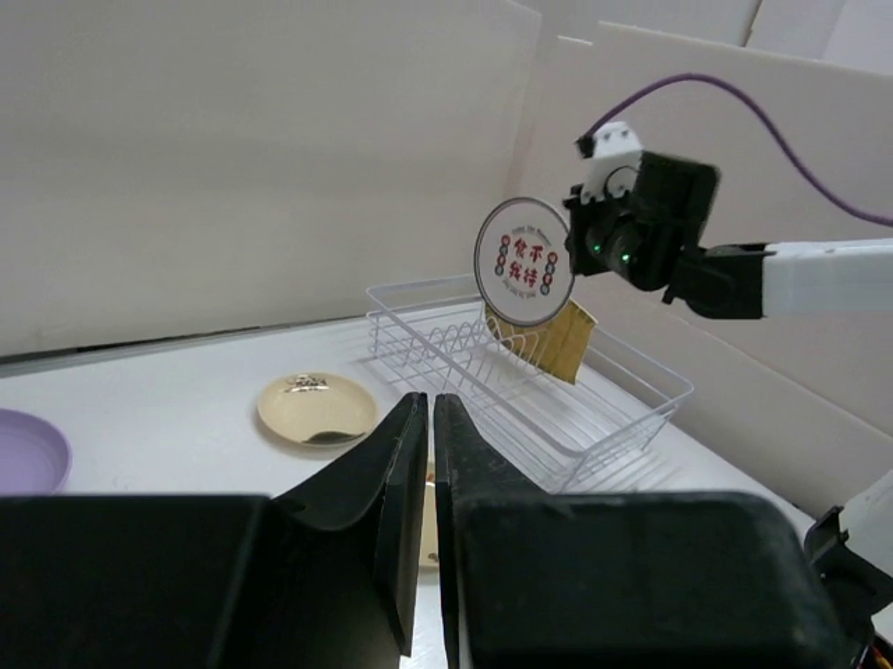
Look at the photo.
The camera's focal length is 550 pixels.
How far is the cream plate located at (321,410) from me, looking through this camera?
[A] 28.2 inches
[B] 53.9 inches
[A]

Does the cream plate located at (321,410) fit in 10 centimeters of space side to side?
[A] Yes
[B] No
[B]

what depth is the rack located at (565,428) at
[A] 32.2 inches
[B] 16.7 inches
[A]

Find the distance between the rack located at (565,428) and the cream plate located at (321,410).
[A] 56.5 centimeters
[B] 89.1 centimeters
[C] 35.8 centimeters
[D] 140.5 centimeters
[C]

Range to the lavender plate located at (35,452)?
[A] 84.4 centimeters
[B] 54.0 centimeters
[B]

